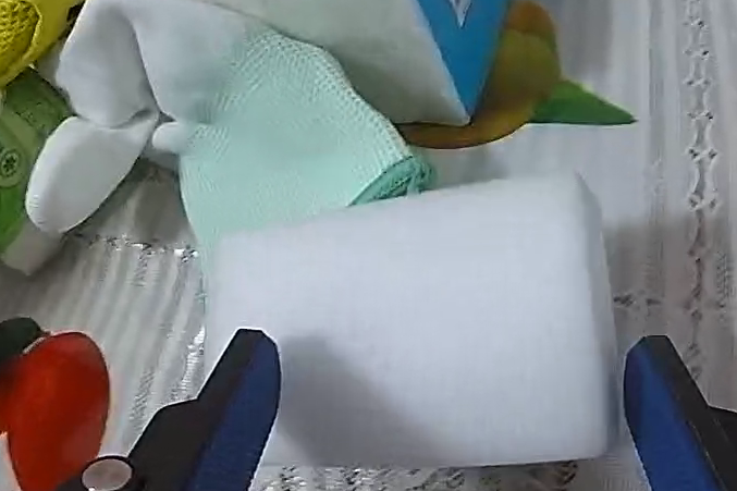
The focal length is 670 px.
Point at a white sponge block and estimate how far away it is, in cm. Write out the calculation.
Location: (447, 324)
Edge pixels: (398, 199), (421, 467)
Size in the image = sqrt((421 - 398)^2 + (467 - 199)^2) = 269 px
Physical size: about 4.9 cm
Depth = focal length * physical size / size in the image = 670 * 4.9 / 269 = 12.2 cm
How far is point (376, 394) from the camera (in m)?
0.113
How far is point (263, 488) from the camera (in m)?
0.136
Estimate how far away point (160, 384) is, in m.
0.159
